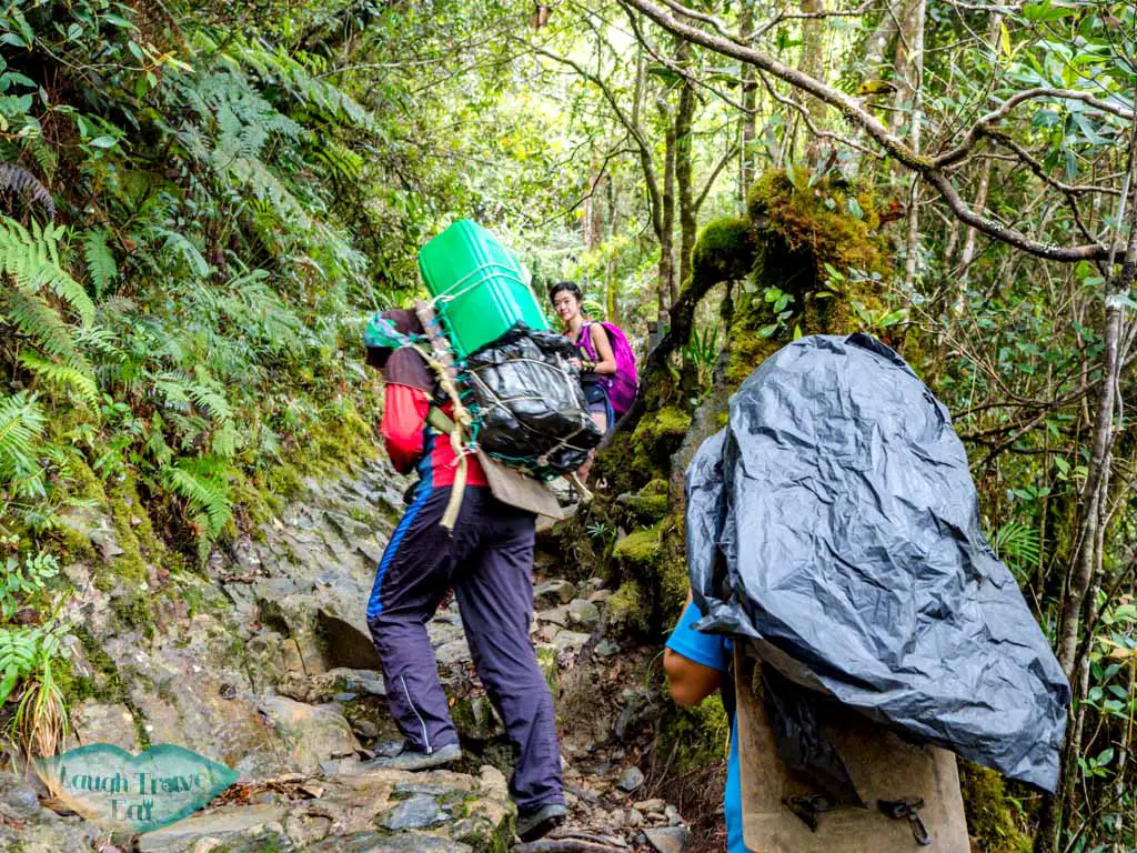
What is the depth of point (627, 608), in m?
5.469
